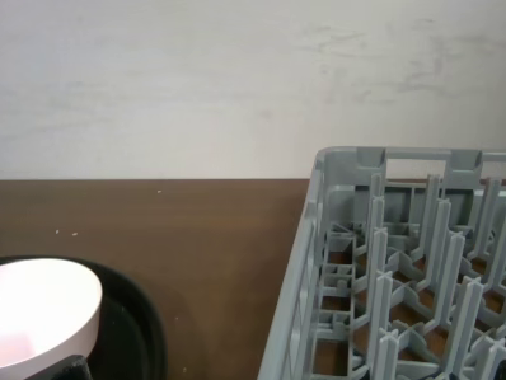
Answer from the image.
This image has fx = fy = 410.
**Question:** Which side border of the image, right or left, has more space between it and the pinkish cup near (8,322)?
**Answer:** right

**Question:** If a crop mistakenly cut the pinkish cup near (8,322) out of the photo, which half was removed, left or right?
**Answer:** left

